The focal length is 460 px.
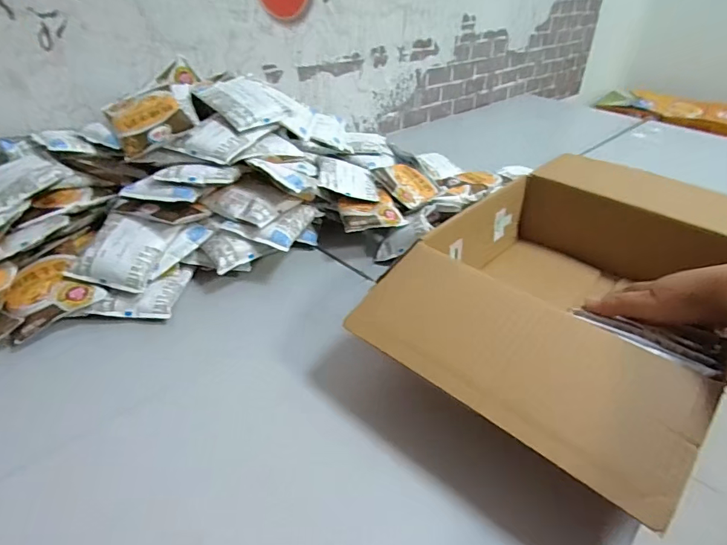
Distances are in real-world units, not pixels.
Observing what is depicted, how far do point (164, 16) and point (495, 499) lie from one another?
0.784 m

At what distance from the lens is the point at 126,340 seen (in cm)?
53.9

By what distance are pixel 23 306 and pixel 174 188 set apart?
0.215 m

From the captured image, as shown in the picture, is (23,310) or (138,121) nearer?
(23,310)

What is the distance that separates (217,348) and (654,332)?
0.457 metres

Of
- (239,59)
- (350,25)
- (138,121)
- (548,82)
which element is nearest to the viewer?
(138,121)

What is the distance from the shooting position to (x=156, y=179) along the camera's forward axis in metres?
0.589

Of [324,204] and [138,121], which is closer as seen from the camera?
[138,121]

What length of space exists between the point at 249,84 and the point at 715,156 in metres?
1.077

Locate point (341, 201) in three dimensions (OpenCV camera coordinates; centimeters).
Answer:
(-3.3, -10.8, 69.4)

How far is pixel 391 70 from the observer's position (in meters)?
1.088

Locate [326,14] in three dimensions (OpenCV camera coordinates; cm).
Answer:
(-7.2, -50.4, 89.5)

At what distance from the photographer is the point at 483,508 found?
419 millimetres

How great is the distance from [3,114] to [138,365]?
0.409 m

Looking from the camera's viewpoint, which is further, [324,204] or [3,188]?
[324,204]

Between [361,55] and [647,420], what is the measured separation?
919mm

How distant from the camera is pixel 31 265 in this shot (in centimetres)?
58.3

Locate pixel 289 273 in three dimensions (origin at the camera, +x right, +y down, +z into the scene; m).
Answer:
(-0.103, 0.001, 0.645)

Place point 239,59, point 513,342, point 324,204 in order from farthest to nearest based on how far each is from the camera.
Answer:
1. point 239,59
2. point 324,204
3. point 513,342

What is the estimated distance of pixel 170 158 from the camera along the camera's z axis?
0.628 metres

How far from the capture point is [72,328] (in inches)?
21.64

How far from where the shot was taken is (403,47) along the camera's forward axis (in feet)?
3.563

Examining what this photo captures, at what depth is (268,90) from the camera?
2.356 ft
